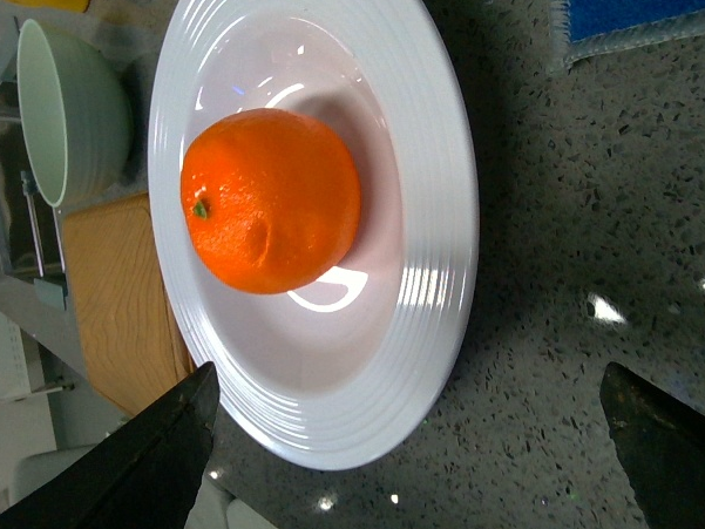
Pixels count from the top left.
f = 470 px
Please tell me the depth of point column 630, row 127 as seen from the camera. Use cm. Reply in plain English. Seen from the camera, point column 630, row 127 lies at a depth of 12 cm.
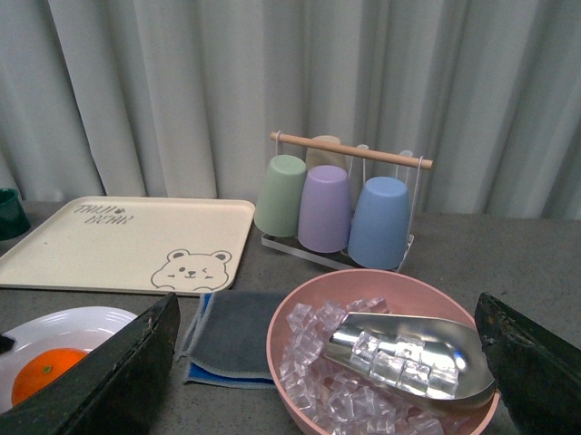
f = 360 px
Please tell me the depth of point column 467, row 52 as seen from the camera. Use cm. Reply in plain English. Seen from the camera, point column 467, row 52 lies at a depth of 61 cm.
